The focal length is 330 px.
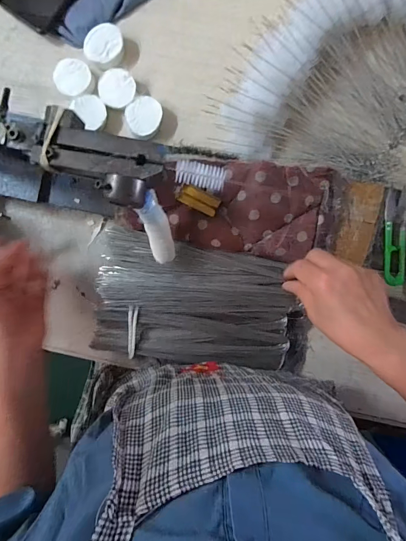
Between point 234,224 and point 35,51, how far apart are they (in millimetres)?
356

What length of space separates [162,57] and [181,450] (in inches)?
18.09

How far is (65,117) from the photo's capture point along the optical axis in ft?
0.942

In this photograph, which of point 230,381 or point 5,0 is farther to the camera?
point 5,0

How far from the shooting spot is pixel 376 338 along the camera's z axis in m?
0.299

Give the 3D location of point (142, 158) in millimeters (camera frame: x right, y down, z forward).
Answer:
(-52, -98, 291)

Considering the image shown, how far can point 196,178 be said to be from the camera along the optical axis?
30.6 cm

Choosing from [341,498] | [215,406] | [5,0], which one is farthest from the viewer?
[5,0]

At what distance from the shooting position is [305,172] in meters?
0.380

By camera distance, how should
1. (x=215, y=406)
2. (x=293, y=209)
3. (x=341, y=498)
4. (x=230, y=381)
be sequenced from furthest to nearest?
(x=293, y=209), (x=230, y=381), (x=215, y=406), (x=341, y=498)

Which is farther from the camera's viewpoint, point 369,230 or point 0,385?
point 369,230

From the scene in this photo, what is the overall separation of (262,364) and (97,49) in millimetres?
456

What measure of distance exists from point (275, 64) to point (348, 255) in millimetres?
239

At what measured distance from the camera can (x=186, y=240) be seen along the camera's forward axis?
0.404m

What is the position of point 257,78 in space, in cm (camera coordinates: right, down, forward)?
(6.4, -22.4, 38.8)

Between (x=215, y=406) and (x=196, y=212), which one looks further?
(x=196, y=212)

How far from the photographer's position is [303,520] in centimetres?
21.3

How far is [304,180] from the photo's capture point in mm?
379

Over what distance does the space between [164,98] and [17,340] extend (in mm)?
343

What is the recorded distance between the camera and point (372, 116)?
1.403 ft

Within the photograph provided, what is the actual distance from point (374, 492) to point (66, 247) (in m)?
0.422

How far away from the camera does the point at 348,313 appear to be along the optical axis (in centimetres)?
30.7

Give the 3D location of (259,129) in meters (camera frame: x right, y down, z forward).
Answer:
(0.070, -0.174, 0.411)
